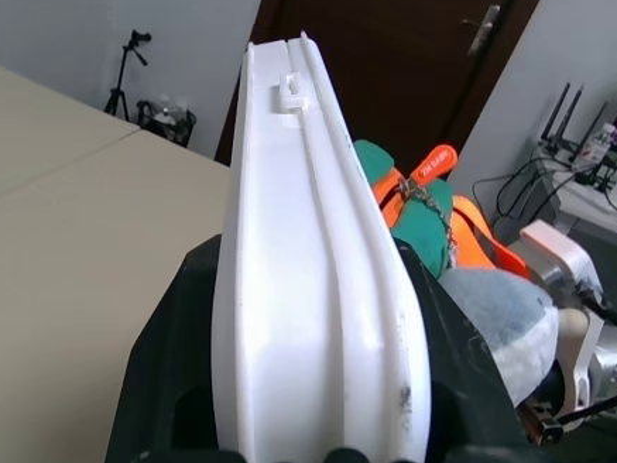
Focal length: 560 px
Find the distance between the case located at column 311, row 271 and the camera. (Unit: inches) Its depth is about 3.3 in.
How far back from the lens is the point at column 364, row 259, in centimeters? Estimated at 8.6 cm.
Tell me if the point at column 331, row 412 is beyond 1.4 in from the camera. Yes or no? yes
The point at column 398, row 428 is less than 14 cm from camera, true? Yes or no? yes
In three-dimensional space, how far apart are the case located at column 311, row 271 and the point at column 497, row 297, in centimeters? The distance is about 19.2 cm.
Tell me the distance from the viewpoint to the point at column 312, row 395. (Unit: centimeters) I'd say 7.4 cm.
